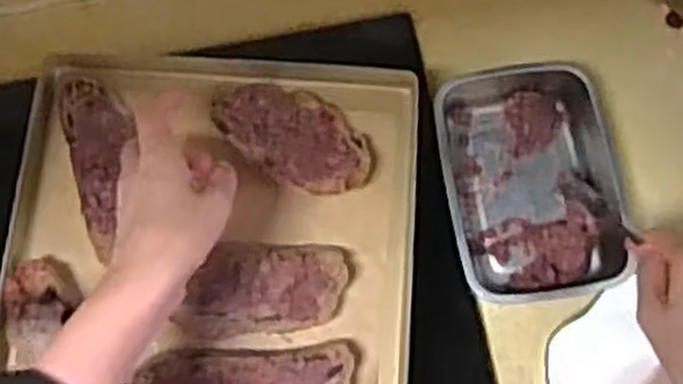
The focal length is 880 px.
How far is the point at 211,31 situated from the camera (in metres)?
0.793

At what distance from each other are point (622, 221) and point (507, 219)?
0.093 m

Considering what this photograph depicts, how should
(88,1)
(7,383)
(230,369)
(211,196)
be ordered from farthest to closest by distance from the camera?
(88,1) > (230,369) > (211,196) > (7,383)

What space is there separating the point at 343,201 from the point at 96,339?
0.810ft

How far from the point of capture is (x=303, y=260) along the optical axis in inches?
23.64

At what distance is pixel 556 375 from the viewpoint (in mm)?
679

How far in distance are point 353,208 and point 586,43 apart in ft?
0.947

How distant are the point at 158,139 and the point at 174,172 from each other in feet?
0.114

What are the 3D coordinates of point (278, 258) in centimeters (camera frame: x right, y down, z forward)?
(-4.3, 4.4, 60.0)

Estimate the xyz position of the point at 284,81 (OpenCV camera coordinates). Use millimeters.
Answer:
(-43, -84, 660)

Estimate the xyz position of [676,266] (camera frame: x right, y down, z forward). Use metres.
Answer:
(0.197, 0.043, 0.526)

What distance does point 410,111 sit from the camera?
636mm

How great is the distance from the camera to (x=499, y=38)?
2.599 ft

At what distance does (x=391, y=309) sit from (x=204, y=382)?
0.136 m

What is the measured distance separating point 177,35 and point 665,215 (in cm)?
44.9

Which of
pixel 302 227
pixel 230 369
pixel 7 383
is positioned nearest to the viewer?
pixel 7 383

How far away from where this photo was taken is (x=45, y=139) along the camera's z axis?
2.115ft

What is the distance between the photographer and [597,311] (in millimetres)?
678

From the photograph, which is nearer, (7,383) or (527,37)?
(7,383)

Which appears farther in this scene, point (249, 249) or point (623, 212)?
point (623, 212)

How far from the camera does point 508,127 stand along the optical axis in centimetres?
73.3

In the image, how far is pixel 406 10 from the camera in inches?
30.45

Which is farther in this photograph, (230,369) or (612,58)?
(612,58)
